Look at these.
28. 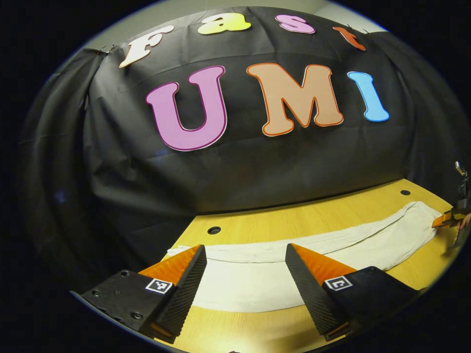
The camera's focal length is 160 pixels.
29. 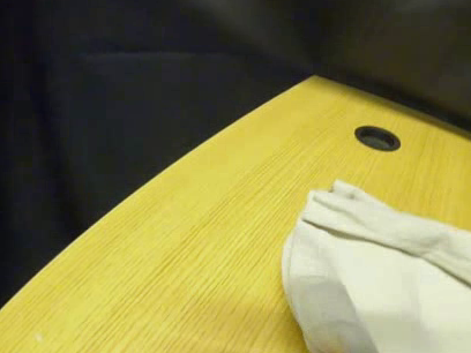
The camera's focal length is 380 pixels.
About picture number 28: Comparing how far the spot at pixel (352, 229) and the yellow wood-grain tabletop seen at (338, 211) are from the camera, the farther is the yellow wood-grain tabletop seen at (338, 211).
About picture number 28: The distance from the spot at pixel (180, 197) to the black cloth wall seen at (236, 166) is 264 millimetres.
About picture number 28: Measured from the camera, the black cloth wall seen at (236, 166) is 527 millimetres away.
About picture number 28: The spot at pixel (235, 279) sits 287 millimetres from the camera.
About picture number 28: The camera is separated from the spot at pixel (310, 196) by 551 millimetres.
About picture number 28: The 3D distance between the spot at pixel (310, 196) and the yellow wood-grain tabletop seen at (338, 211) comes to 134 millimetres.
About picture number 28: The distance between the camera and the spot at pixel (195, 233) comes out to 511 millimetres.
